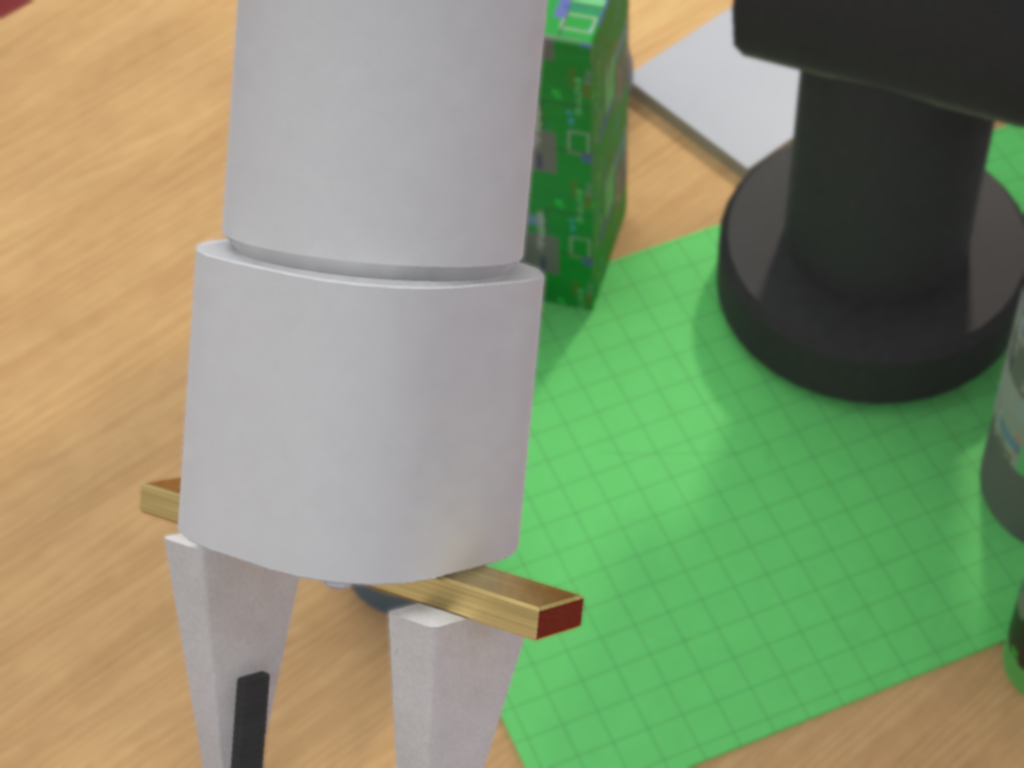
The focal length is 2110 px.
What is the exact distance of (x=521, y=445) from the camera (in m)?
0.38

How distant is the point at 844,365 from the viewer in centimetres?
89.0

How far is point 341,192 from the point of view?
0.35 meters

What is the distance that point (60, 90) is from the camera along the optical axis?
1050 mm

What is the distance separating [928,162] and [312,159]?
20.46 inches

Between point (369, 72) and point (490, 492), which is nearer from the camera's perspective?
point (369, 72)

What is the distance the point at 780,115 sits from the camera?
1009 mm

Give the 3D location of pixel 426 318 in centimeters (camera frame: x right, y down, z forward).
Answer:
(-1.4, -1.1, 35.5)

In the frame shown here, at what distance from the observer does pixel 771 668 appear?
83.4 cm

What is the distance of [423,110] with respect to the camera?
1.150ft

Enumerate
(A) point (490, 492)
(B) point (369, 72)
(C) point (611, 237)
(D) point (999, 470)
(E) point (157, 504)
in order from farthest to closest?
(C) point (611, 237) → (D) point (999, 470) → (E) point (157, 504) → (A) point (490, 492) → (B) point (369, 72)

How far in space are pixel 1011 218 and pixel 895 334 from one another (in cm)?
8.6

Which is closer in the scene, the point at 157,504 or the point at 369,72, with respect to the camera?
the point at 369,72

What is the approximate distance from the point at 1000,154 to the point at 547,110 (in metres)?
0.26

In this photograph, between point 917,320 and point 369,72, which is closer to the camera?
point 369,72

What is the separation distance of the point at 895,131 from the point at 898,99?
0.02 metres

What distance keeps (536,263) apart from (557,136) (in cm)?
8.3

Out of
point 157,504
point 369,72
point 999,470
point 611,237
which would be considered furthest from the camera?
point 611,237

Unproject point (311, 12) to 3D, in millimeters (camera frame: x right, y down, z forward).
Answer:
(-33, -61, 349)

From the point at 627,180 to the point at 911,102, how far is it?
0.718 ft

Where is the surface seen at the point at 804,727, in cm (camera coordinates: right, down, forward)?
(11.4, 13.3, 82.0)

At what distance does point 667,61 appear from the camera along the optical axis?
103.4cm

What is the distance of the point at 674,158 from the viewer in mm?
1007
